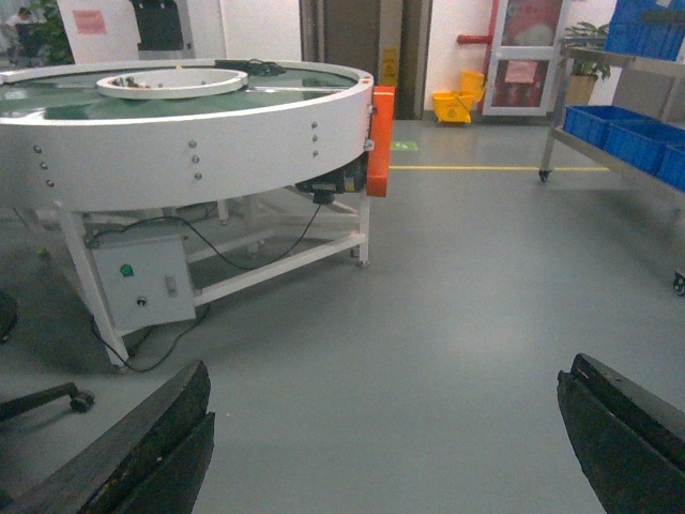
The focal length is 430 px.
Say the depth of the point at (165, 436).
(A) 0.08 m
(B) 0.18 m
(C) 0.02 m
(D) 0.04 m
A
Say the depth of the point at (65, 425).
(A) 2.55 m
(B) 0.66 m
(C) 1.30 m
C
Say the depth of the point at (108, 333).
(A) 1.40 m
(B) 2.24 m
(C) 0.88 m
A
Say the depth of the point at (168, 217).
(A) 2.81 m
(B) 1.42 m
B
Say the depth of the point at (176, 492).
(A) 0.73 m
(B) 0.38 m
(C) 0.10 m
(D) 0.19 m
C
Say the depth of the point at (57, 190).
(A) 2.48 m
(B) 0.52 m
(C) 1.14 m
C
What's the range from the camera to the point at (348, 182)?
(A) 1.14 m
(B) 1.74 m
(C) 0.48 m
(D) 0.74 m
B
